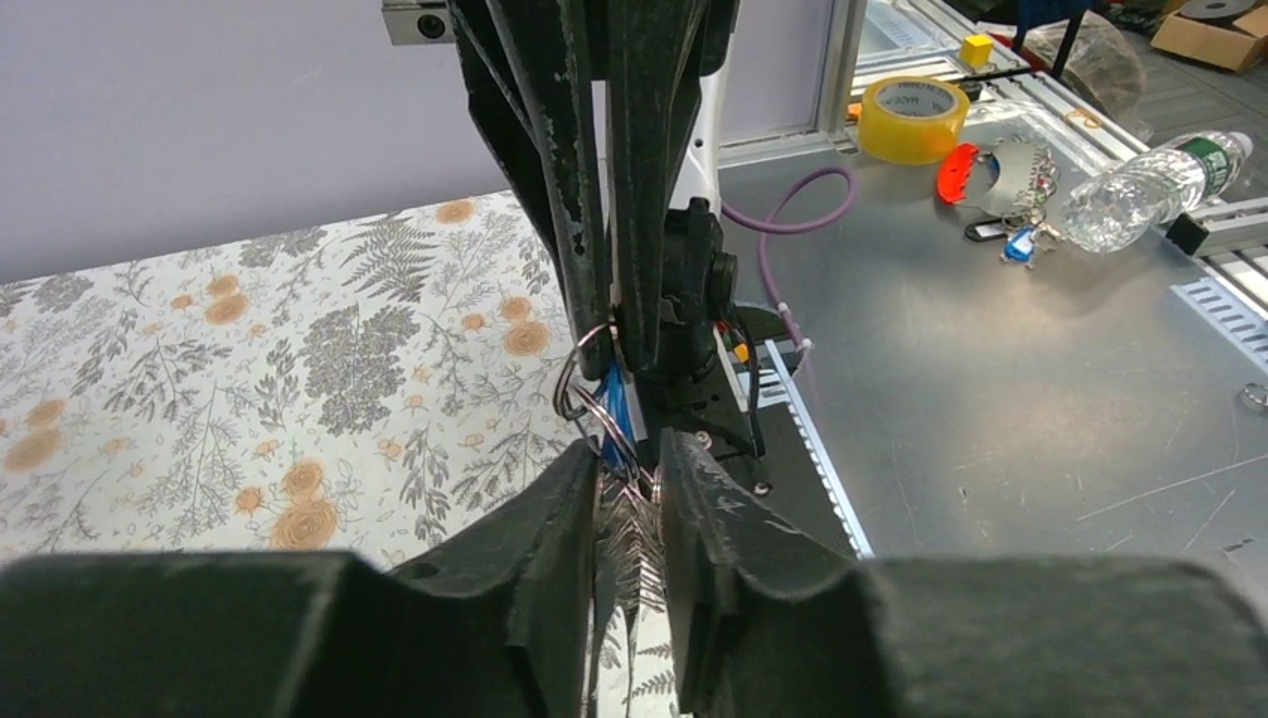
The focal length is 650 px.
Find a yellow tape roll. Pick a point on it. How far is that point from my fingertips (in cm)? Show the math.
Where the fingertips would meet: pixel (627, 447), depth ≈ 14.9 cm
Yellow tape roll: pixel (912, 105), depth ≈ 67.7 cm
Ahead = object depth − fingertip depth = 67.7 − 14.9 = 52.8 cm
Right of the fingertips ≈ 29.5 cm
Down from the fingertips ≈ -29.5 cm
Distance = √(ahead² + right² + down²) = √(52.8² + 29.5² + (-29.5)²) = 67.3 cm
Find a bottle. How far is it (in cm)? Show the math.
Position in the image: (1182, 172)
Edge pixels: (1136, 155), (1168, 220)
Size in the image = √((1168 − 1136)² + (220 − 155)²) = 72 px
True size ≈ 6.2 cm
Distance from the camera = focal length × true size ÷ size in the image = 650 × 6.2 ÷ 72 = 56.0 cm
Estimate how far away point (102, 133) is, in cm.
60.1
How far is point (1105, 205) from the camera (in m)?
0.540
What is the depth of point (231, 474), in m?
0.482
